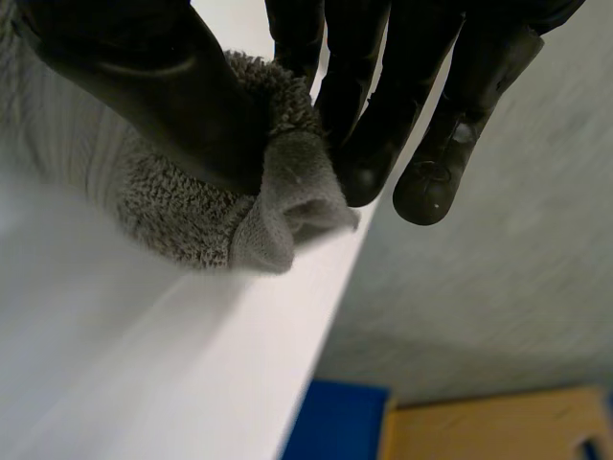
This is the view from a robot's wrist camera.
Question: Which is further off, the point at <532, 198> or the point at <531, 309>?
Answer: point at <531, 309>

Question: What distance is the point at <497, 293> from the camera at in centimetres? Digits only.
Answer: 74.1

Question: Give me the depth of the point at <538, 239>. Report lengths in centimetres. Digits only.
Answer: 64.7

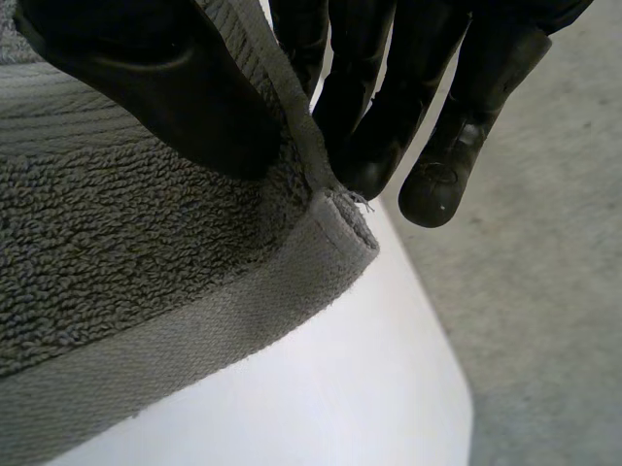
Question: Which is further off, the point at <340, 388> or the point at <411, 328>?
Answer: point at <411, 328>

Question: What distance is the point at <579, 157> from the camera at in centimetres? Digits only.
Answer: 44.8

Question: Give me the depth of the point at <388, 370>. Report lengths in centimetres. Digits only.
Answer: 38.1

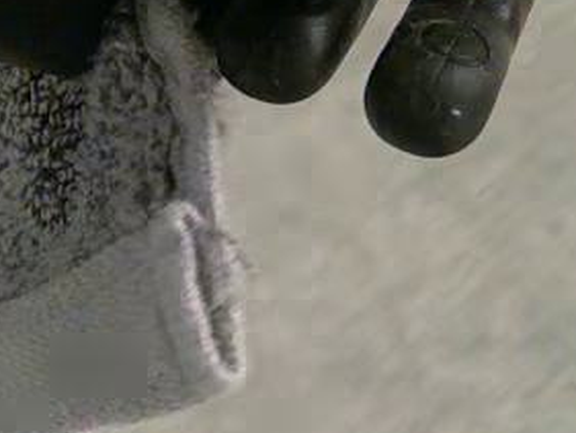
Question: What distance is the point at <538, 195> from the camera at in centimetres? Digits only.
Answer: 67.0

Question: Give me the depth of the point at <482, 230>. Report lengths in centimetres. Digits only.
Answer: 67.7

